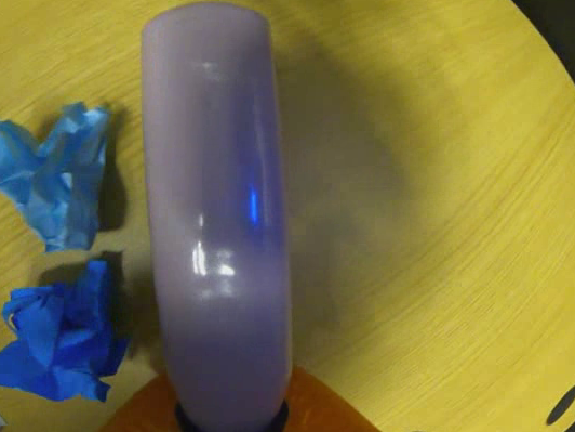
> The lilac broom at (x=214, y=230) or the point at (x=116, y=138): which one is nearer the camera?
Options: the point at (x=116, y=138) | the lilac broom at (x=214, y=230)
the lilac broom at (x=214, y=230)
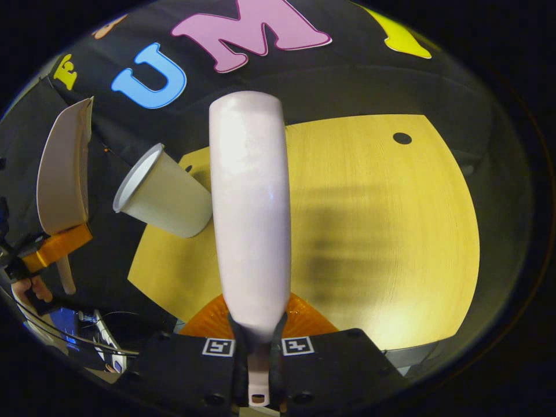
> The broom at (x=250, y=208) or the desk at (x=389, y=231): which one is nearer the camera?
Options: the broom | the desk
the broom
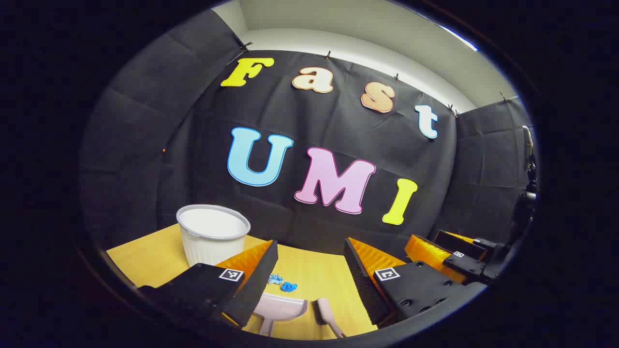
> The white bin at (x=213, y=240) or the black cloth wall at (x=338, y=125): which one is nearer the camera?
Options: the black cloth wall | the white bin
the white bin
